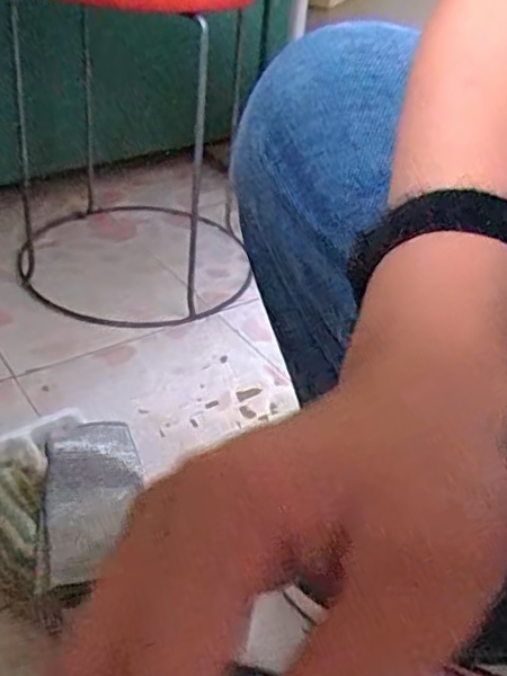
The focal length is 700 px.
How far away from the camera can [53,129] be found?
109.1 centimetres

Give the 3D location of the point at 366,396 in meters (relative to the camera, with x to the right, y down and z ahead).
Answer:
(0.031, 0.016, 0.194)

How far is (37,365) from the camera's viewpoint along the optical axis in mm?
878

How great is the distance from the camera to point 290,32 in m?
1.503

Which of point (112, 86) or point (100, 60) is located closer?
point (100, 60)

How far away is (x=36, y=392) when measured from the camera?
33.14 inches

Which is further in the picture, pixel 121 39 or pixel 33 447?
pixel 121 39

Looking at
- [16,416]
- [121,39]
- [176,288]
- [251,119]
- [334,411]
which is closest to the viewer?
[334,411]

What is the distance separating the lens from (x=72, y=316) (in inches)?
38.32

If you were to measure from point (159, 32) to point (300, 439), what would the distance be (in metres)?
0.889

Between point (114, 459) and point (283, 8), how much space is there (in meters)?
1.131

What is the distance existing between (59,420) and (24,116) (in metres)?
0.542

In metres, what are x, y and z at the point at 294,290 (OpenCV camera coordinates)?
(0.024, -0.027, 0.404)

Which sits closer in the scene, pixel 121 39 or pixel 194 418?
pixel 194 418

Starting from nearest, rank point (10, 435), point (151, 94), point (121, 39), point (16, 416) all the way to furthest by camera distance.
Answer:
point (10, 435)
point (16, 416)
point (121, 39)
point (151, 94)

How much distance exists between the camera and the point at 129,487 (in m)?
0.632

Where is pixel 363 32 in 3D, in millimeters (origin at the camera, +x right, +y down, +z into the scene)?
(58, -161, 369)

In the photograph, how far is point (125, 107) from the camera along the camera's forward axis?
1.141 metres

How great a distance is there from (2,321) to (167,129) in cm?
54.5

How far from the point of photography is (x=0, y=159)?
113.2cm

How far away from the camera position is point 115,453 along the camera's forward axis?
638 mm

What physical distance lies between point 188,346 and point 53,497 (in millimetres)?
378

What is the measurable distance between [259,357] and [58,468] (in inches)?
14.82
